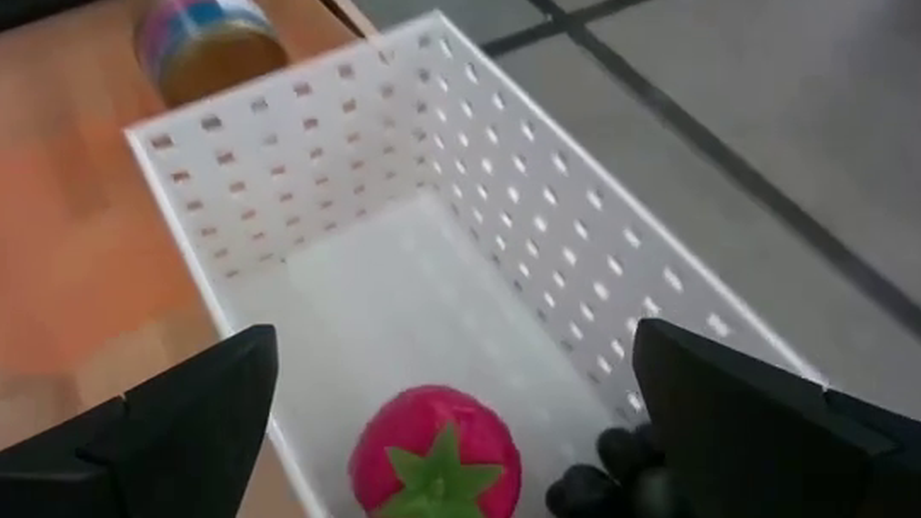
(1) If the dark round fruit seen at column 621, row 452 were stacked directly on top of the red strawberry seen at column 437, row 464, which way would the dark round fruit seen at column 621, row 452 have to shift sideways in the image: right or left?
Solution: Left.
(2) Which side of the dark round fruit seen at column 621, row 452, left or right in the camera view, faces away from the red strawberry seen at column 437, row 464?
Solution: Right.
